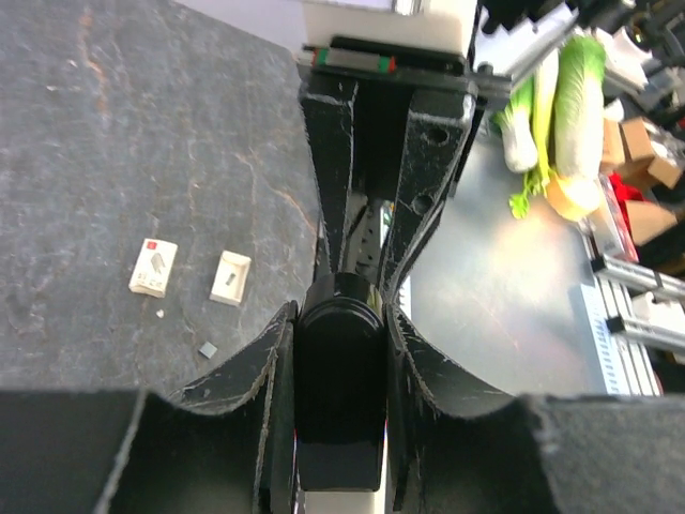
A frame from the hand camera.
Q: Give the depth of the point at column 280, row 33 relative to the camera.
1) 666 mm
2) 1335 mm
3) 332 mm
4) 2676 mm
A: 1) 666 mm
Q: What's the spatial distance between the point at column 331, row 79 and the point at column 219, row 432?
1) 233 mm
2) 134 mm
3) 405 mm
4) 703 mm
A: 2) 134 mm
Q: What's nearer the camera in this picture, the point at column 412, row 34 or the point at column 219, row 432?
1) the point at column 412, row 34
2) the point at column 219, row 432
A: 2) the point at column 219, row 432
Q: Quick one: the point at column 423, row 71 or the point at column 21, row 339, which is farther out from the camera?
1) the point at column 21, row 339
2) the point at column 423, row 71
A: 1) the point at column 21, row 339
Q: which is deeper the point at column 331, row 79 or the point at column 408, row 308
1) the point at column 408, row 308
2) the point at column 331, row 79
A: 1) the point at column 408, row 308
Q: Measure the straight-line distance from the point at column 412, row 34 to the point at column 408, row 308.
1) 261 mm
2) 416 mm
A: 2) 416 mm
